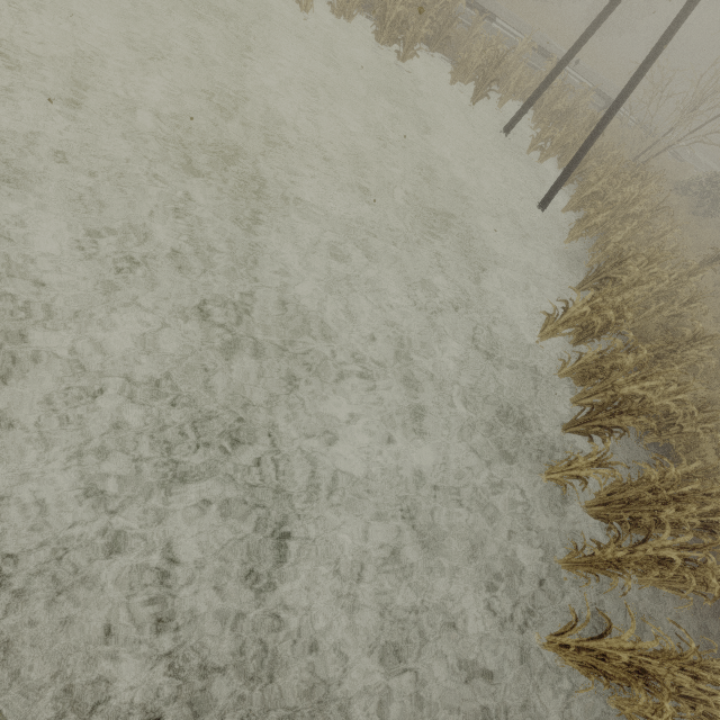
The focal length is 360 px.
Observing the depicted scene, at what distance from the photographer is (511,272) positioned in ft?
30.0

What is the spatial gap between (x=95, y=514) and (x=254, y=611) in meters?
1.91

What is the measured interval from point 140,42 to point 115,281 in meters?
6.08

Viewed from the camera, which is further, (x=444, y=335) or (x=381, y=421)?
(x=444, y=335)

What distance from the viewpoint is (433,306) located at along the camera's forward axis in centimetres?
728

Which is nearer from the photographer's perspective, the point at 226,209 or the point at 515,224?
the point at 226,209

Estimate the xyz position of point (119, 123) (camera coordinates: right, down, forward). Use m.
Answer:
(-4.09, -4.04, 6.14)

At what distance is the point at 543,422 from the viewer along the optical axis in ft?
23.1

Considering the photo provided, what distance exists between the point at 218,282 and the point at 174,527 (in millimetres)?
3375

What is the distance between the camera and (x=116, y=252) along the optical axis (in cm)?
502

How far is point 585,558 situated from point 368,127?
1050 centimetres

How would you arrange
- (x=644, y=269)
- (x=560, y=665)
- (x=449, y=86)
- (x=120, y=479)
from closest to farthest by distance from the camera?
(x=120, y=479), (x=560, y=665), (x=644, y=269), (x=449, y=86)

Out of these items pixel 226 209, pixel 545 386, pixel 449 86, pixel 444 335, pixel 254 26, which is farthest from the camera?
pixel 449 86

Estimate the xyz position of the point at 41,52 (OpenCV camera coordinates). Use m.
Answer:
(-5.43, -5.24, 6.13)

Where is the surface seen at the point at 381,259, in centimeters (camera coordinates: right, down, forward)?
(45, -204, 730)

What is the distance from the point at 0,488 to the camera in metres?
3.43

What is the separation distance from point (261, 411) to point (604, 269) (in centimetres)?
931

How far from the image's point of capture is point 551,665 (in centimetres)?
488

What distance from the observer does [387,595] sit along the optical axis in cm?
441

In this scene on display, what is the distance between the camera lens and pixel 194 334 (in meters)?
4.93

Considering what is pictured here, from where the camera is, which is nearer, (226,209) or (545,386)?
(226,209)

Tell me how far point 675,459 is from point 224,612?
32.3 feet

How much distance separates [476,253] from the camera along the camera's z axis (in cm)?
888
